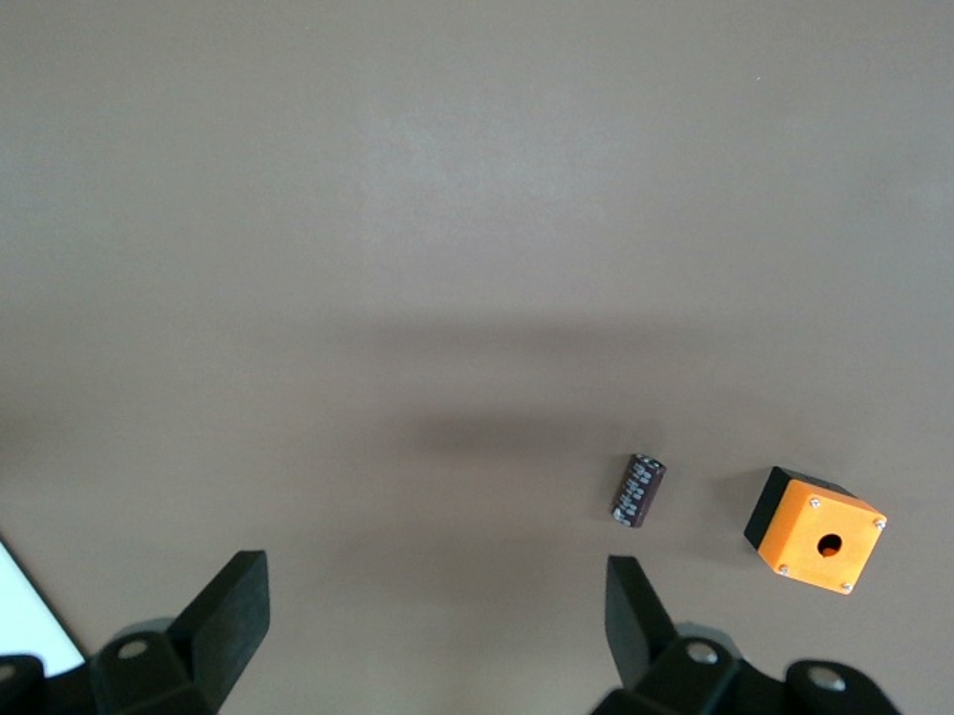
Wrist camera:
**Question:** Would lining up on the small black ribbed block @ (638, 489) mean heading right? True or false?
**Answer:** true

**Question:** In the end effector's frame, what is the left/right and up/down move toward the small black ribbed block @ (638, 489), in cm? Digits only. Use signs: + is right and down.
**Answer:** 15.5, 9.6

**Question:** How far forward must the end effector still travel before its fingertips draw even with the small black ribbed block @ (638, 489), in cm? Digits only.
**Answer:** 34.0

